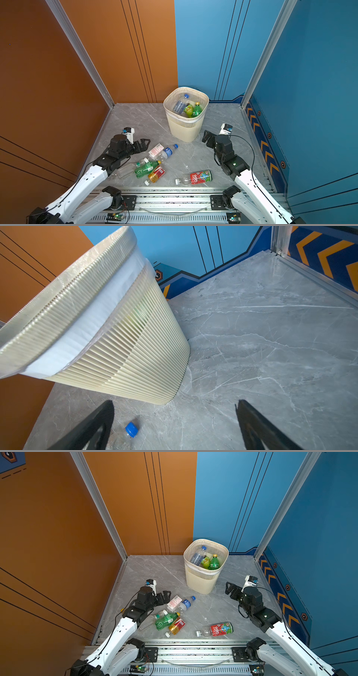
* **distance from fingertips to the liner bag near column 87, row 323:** 11.7 cm
